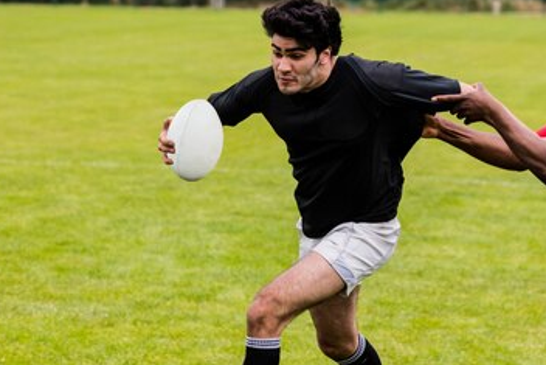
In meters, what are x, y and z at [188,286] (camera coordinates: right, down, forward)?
(-0.68, 0.84, 10.07)

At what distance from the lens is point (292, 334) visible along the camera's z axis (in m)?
8.88

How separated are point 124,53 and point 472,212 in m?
20.6

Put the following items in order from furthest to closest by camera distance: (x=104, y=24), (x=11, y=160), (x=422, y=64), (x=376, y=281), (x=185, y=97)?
(x=104, y=24) → (x=422, y=64) → (x=185, y=97) → (x=11, y=160) → (x=376, y=281)

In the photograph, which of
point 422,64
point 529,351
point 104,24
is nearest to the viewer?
point 529,351

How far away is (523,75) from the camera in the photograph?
2849 cm

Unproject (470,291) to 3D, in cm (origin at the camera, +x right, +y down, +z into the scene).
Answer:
(161, 89, 1009)

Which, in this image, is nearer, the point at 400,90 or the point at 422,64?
the point at 400,90

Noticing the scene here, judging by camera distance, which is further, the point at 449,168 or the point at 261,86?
the point at 449,168

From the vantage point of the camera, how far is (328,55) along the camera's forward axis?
19.4ft

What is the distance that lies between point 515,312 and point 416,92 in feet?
13.5

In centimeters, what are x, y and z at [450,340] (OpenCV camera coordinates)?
(125, 111, 868)

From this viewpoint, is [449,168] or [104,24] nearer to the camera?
[449,168]

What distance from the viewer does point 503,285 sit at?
10.3 metres

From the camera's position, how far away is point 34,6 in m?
61.8

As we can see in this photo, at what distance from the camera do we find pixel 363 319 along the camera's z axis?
9188 mm

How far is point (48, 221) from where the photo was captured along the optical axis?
12390mm

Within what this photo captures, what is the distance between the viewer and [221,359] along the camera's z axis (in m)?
8.18

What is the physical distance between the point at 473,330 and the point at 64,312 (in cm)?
300

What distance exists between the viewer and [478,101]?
18.2 ft

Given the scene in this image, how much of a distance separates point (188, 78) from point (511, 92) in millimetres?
6858

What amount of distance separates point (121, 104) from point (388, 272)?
12055 mm

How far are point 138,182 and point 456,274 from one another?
5.23 m
